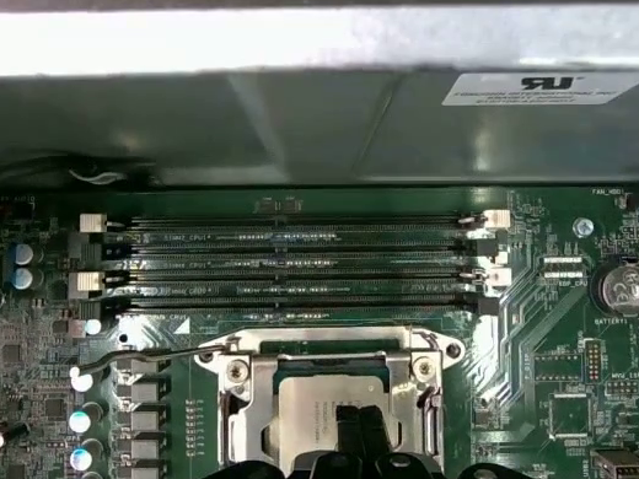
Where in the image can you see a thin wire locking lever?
[140, 355]

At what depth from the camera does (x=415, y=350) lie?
0.599 feet

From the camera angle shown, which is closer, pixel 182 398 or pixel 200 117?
pixel 200 117

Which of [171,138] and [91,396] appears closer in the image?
[171,138]

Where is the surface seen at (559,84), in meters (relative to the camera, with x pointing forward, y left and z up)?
(0.078, -0.039, 0.025)

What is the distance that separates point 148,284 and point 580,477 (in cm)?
18.2

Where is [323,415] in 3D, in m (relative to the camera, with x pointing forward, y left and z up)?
(0.175, -0.002, -0.063)

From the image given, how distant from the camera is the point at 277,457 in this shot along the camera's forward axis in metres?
0.178

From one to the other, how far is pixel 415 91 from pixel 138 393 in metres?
0.151

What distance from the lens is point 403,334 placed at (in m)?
0.185

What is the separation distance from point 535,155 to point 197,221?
12.0cm

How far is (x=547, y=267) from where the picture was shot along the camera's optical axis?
0.188 m

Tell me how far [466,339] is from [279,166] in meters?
0.098

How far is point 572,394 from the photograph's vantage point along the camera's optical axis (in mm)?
187

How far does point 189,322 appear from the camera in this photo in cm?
18.6

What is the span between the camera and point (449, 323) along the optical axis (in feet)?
0.614

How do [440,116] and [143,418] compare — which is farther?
[143,418]

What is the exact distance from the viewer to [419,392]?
182mm
